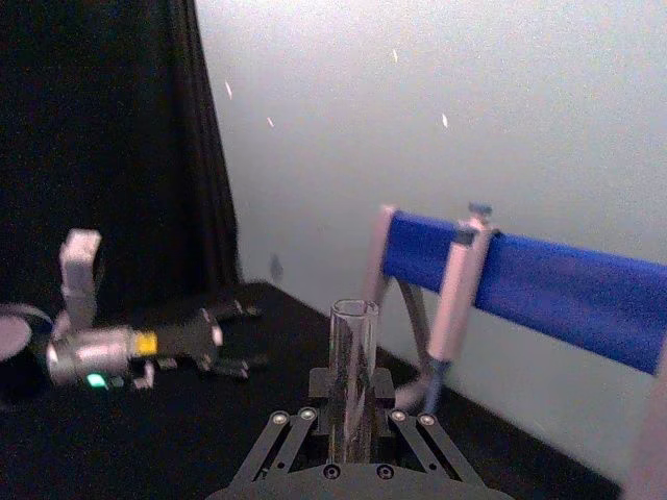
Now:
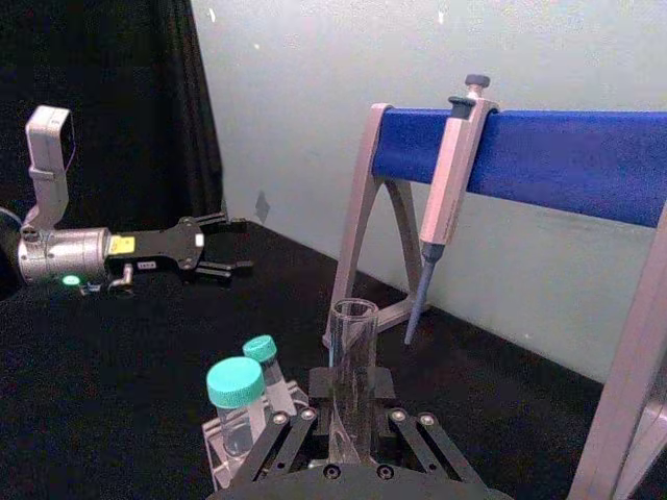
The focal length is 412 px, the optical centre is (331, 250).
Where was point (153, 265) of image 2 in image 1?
[173, 362]
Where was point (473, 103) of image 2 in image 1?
[476, 232]
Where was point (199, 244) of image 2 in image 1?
[217, 341]
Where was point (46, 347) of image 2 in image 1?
[70, 434]
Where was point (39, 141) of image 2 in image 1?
[73, 270]
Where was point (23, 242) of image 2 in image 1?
[53, 348]
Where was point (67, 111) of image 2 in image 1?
[98, 238]
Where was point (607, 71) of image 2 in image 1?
[604, 188]
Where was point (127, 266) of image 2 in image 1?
[148, 366]
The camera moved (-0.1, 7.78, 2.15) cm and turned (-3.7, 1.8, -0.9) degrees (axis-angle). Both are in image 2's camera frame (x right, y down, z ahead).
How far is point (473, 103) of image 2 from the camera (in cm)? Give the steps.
In image 1: (476, 232)
Lens distortion: small
Corrected for the turn = (476, 232) rotated by (3.7, -1.8, 0.9) degrees = (463, 208)
Shift in y = 208 - 103 = 105 px
Pixels from centre = 208 - 250 = -42 px
Depth = (focal length × move down - pixels from centre × move ahead) / shift = (412 × 7.78 - (-42) × 2.15) / 105 = (3205.36 - (-90.3)) / 105 = 3295.66 / 105 = 31.4 cm
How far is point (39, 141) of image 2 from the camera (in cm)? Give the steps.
In image 1: (73, 270)
Lens distortion: small
Corrected for the turn = (73, 270) rotated by (3.7, -1.8, 0.9) degrees = (55, 239)
Shift in y = 239 - 141 = 98 px
Pixels from centre = 239 - 250 = -11 px
Depth = (focal length × move down - pixels from centre × move ahead) / shift = (412 × 7.78 - (-11) × 2.15) / 98 = (3205.36 - (-23.65)) / 98 = 3229.01 / 98 = 32.9 cm
